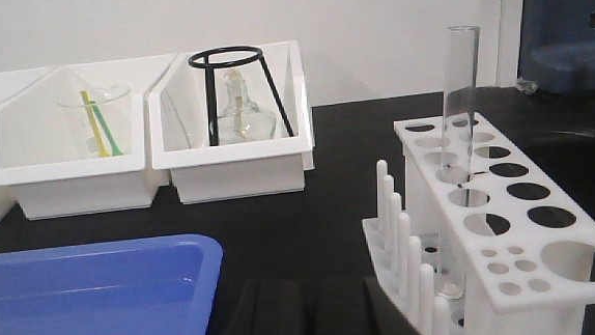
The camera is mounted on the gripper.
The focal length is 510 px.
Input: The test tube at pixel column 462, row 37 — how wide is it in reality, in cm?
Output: roughly 1.6 centimetres
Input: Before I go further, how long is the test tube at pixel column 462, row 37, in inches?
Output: Around 3.6 inches long.
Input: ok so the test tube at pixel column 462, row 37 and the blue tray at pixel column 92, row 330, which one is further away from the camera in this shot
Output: the blue tray
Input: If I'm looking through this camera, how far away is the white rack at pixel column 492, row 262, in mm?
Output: Its depth is about 237 millimetres.
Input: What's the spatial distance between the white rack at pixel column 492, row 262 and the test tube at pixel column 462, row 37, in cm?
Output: Around 12.2 centimetres, point to point.
